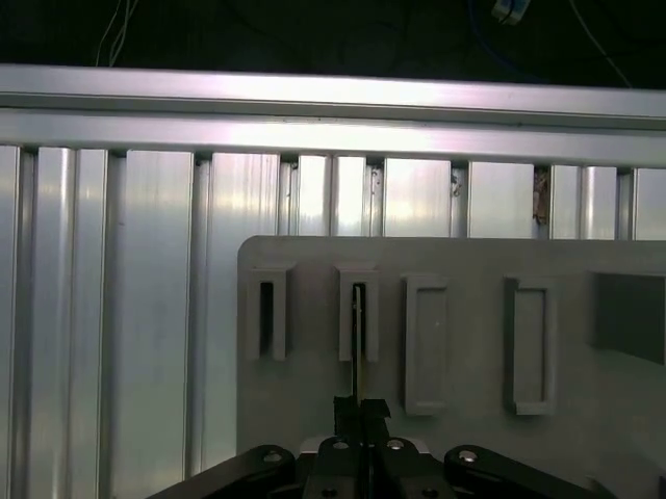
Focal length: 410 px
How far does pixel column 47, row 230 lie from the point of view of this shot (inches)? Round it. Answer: 7
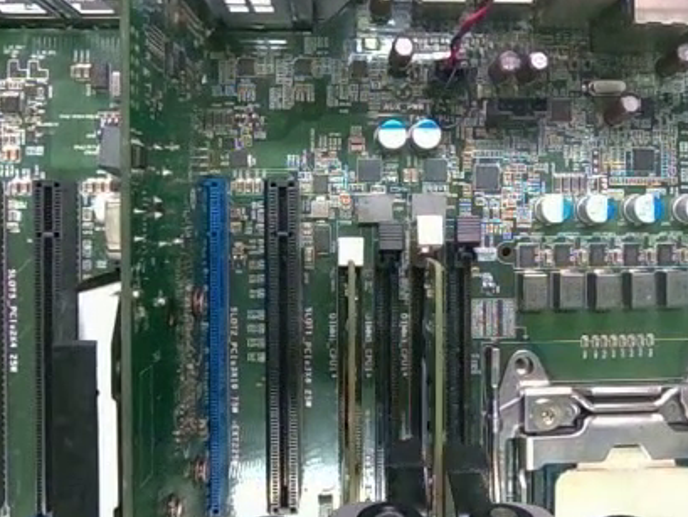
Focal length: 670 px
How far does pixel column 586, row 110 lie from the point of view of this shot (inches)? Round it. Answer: 7
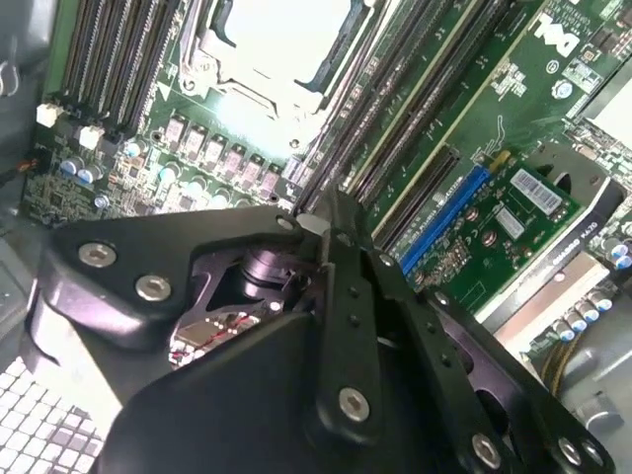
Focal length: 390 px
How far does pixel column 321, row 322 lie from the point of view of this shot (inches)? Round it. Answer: 3
